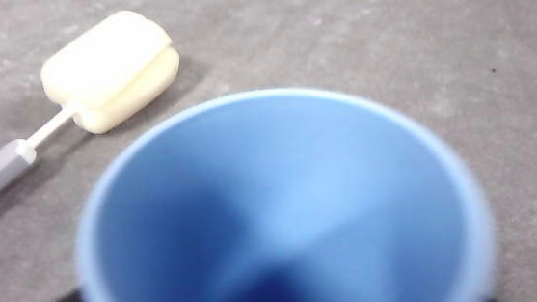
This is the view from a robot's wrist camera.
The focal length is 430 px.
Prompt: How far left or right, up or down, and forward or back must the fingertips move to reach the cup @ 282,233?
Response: Travel 0.1 centimeters right, 0.6 centimeters up and 1.1 centimeters forward.

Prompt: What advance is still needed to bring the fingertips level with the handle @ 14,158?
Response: I'd say 11.1 centimeters.

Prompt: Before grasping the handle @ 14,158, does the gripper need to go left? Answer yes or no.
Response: yes

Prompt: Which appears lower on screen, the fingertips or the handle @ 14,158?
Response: The fingertips are lower in the picture.

